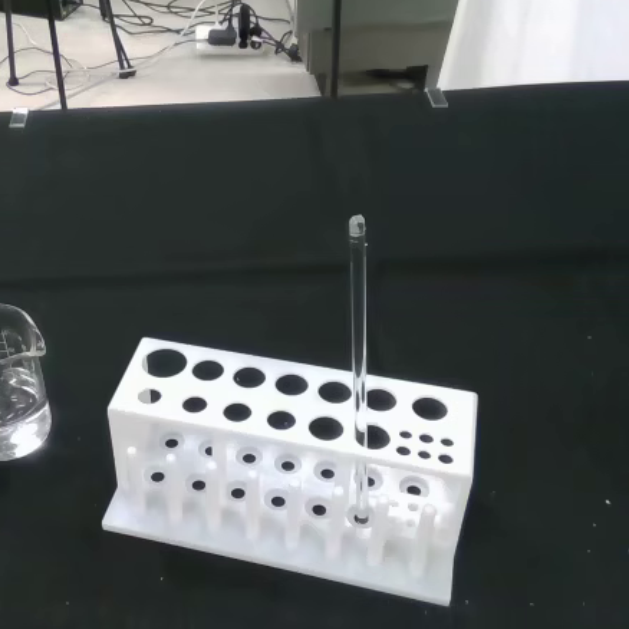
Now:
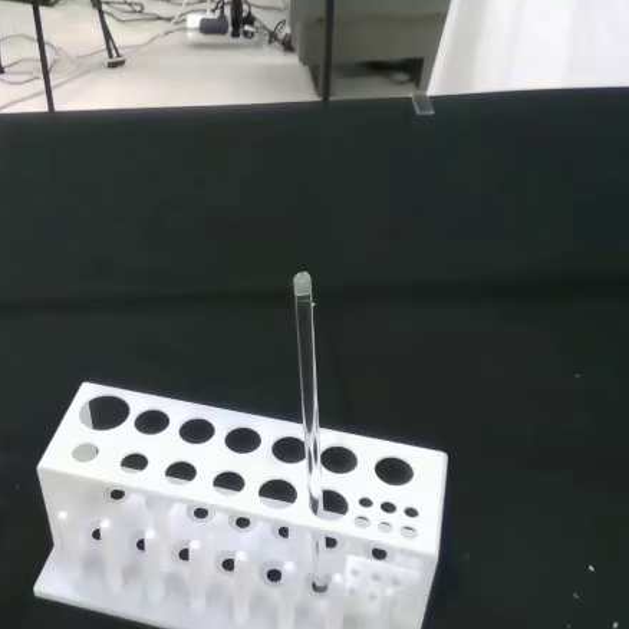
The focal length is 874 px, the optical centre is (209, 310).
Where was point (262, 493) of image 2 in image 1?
[311, 428]
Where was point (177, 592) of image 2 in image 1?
[233, 523]
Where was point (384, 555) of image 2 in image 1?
[418, 490]
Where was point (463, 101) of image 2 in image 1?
[474, 94]
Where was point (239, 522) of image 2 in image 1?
[284, 465]
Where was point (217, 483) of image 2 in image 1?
[271, 420]
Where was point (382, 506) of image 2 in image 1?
[421, 437]
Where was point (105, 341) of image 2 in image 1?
[151, 311]
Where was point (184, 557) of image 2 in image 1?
[238, 495]
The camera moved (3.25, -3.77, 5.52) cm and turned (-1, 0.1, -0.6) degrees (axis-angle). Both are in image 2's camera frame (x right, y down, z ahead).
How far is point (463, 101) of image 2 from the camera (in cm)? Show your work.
Match in image 1: (474, 94)
Lens distortion: small
With the camera's turn undone = (474, 94) rotated by (1, -0.1, 0.6) degrees = (476, 81)
Shift in y = 81 - 101 = -20 px
Pixels from centre = 81 - 310 = -229 px
Depth = (focal length · move down - pixels from centre · move ahead) / shift = (874 · (-3.77) - (-229) · 5.52) / (-20) = (-3294.98 - (-1264.08)) / (-20) = -2030.9 / (-20) = 101.5 cm
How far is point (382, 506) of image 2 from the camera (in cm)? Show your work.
Match in image 1: (421, 437)
Lens distortion: small
With the camera's turn undone = (421, 437) rotated by (1, -0.1, 0.6) degrees = (418, 424)
Shift in y = 424 - 506 = -82 px
Pixels from centre = 424 - 310 = 114 px
Depth = (focal length · move down - pixels from centre · move ahead) / shift = (874 · (-3.77) - 114 · 5.52) / (-82) = (-3294.98 - 629.28) / (-82) = -3924.26 / (-82) = 47.9 cm
